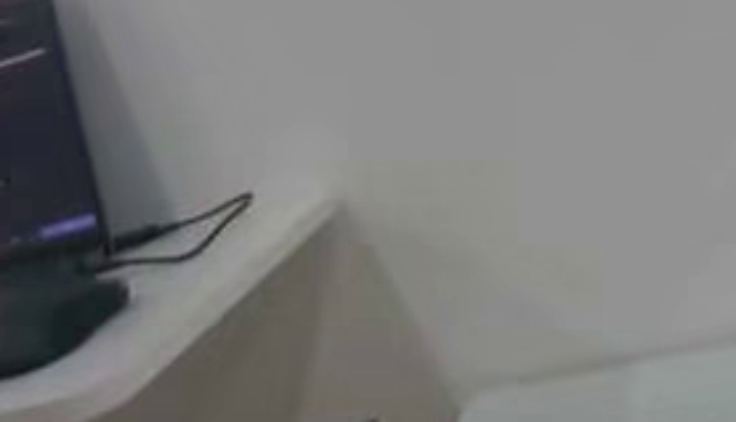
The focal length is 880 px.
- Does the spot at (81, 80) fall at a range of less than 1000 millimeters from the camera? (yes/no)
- yes
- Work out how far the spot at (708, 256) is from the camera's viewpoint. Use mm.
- approx. 677 millimeters
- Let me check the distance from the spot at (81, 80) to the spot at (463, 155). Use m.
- approx. 0.337 meters
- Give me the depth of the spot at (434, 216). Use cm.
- approx. 74.0 centimeters
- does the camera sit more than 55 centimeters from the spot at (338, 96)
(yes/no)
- yes
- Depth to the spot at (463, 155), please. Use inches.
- approx. 28.2 inches
